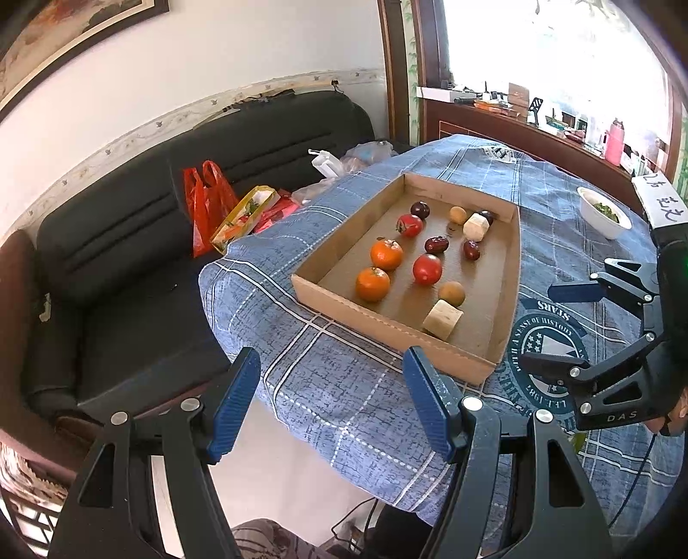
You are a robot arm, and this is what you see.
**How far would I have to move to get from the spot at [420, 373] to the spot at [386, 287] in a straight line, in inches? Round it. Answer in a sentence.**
Between the spot at [420, 373] and the spot at [386, 287], the distance is 7 in.

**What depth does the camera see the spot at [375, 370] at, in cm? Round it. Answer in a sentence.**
The spot at [375, 370] lies at roughly 21 cm from the camera.

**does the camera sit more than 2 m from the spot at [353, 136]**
Nope.

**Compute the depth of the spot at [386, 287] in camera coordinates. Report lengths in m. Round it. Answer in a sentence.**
The distance from the camera to the spot at [386, 287] is 0.26 m.

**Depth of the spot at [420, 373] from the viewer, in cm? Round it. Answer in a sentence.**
The spot at [420, 373] lies at roughly 9 cm from the camera.

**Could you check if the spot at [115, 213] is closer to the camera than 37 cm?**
Nope.

